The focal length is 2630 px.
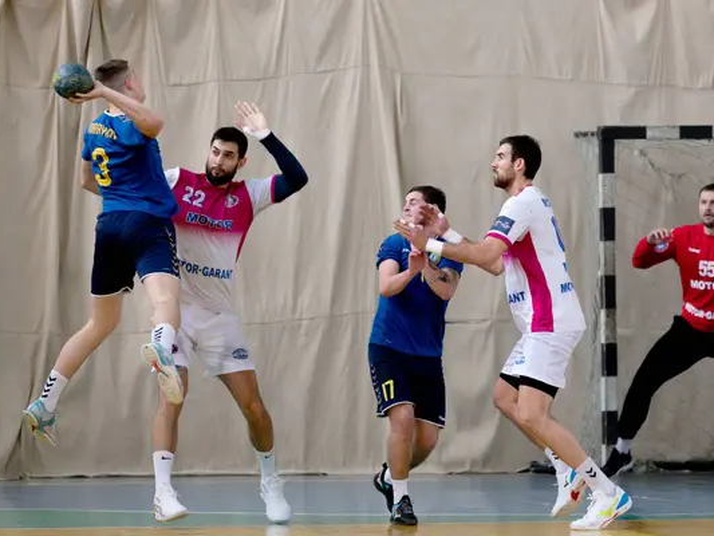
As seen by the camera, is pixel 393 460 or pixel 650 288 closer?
pixel 393 460

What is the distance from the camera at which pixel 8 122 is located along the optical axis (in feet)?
74.5

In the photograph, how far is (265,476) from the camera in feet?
52.6

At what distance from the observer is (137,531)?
14299 mm

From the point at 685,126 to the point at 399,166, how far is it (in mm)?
2789

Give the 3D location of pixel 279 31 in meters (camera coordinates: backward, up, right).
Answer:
(-23.42, 2.11, -0.69)

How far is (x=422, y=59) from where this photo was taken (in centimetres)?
2368

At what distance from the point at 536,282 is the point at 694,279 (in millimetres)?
5867

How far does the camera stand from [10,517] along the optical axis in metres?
15.9

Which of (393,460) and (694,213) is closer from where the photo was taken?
(393,460)

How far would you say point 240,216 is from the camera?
16278 mm

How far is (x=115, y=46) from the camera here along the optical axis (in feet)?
75.9

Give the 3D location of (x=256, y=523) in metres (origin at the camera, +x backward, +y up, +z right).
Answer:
(-15.34, -1.49, -0.59)

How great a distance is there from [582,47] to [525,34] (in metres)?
0.56

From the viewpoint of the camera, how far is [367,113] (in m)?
23.4

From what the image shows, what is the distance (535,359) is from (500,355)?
878 cm

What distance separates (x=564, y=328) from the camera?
14.7m

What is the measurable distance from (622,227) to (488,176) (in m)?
1.36

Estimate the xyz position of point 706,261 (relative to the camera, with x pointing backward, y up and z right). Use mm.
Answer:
(-20451, 47, 2721)

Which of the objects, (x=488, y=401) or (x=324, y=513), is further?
(x=488, y=401)

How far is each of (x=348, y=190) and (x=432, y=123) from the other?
105cm
